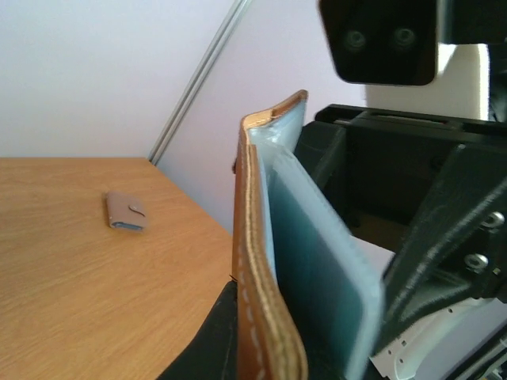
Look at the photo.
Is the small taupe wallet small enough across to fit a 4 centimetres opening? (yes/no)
no

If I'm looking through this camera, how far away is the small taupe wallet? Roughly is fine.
around 65 centimetres

